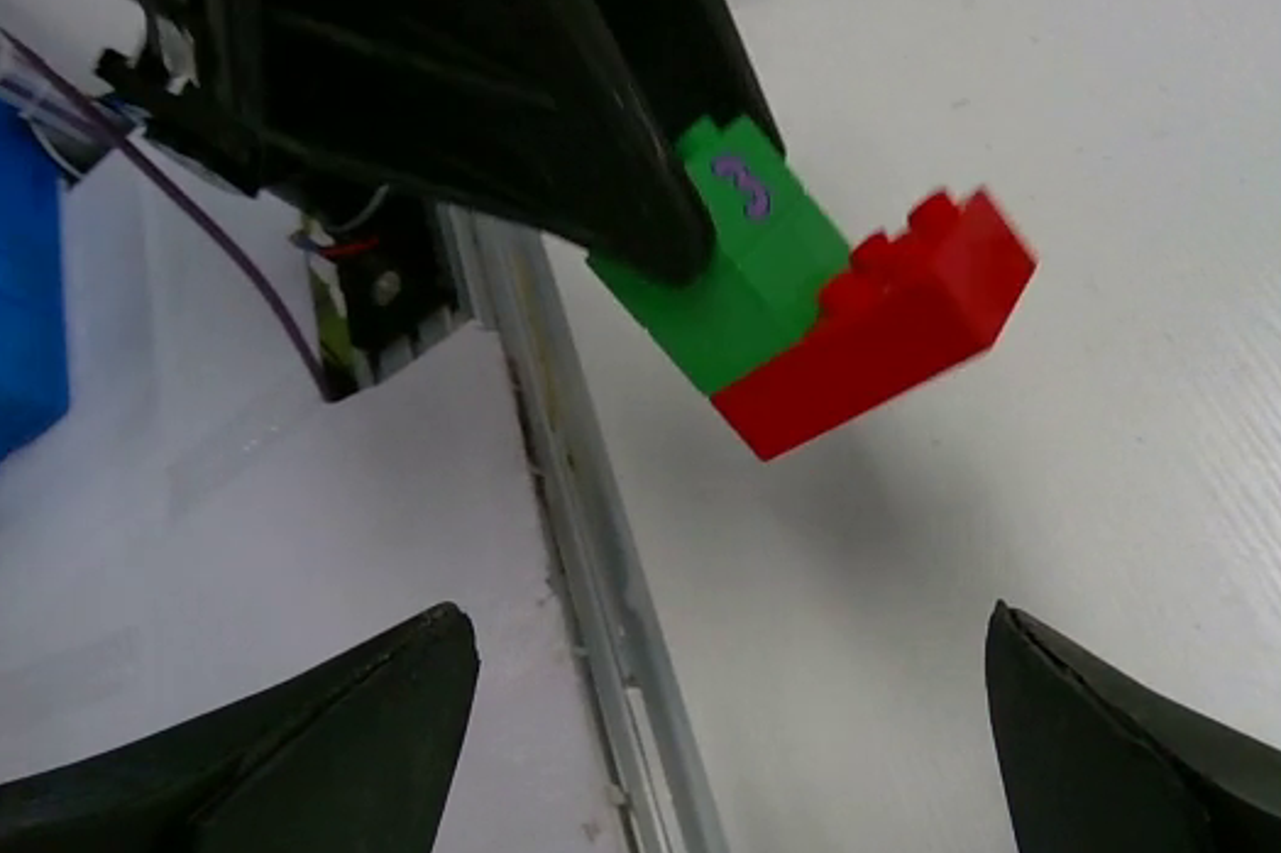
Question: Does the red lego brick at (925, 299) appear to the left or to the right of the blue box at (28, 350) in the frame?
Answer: Right.

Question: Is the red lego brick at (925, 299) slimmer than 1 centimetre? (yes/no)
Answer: No.

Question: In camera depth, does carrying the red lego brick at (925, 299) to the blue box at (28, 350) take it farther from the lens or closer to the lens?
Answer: Farther.

